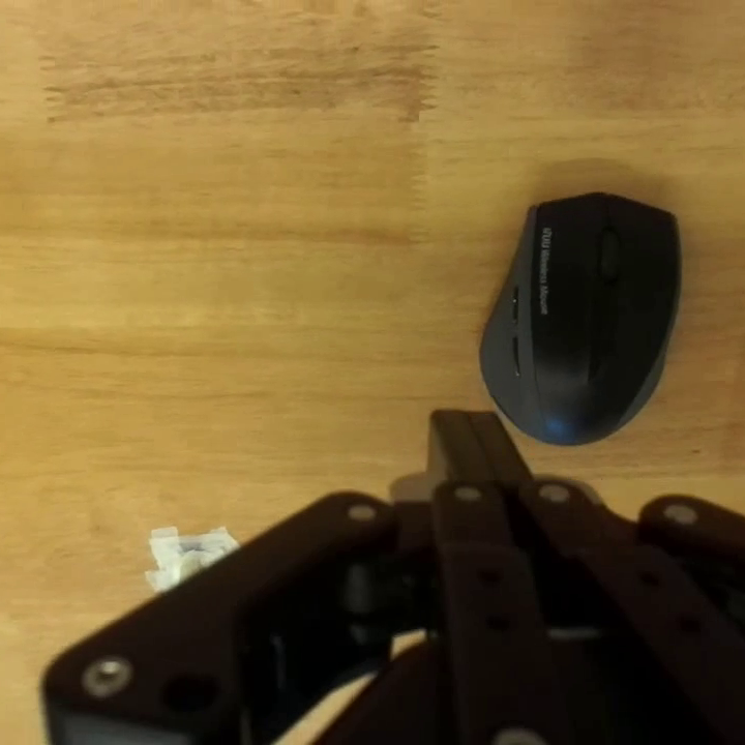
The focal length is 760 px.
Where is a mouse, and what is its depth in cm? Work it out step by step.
Position in the image: (574, 339)
Endpoints: (543, 441), (624, 198)
Apparent size = sqrt((624 - 543)^2 + (441 - 198)^2) = 256 px
Actual size ≈ 9.7 cm
Distance = focal length * actual size / apparent size = 760 * 9.7 / 256 = 28.8 cm
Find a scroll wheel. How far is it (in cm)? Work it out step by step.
Position in the image: (606, 236)
Endpoints: (609, 230), (609, 281)
Apparent size = 281 - 230 = 51 px
Actual size ≈ 1.8 cm
Distance = focal length * actual size / apparent size = 760 * 1.8 / 51 = 26.8 cm
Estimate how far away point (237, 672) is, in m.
0.09
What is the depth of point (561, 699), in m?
0.07
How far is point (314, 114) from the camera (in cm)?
26.8
